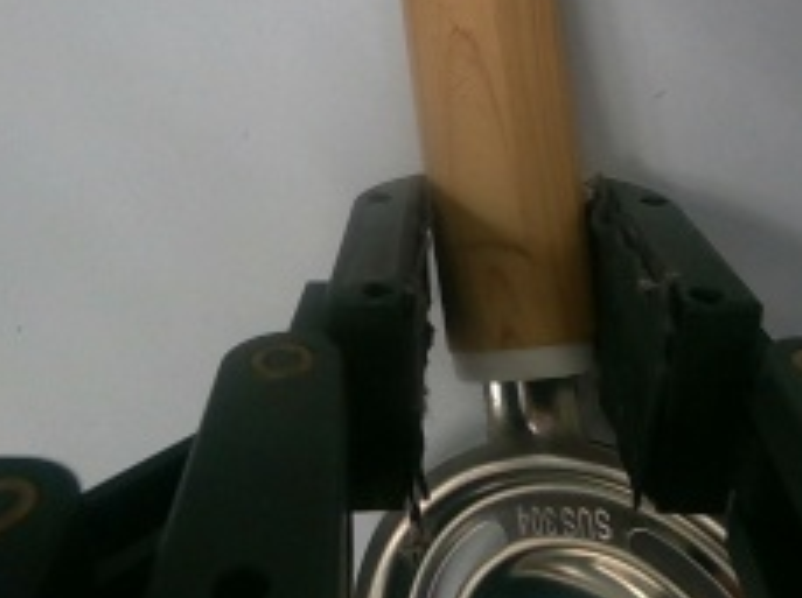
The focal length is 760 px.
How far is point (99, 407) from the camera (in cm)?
14.3
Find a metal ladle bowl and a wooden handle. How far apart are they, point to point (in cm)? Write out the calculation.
Metal ladle bowl: at (551, 561), depth ≈ 8.9 cm
Wooden handle: at (485, 54), depth ≈ 9.3 cm
Offset across the image ≈ 6.1 cm
Depth offset = 9.3 - 8.9 = 0.4 cm
Total distance = √(offset across the image² + depth offset²) = √(6.1² + 0.4²) = 6.1 cm
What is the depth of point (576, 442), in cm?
9.2
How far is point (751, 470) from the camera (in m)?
0.072
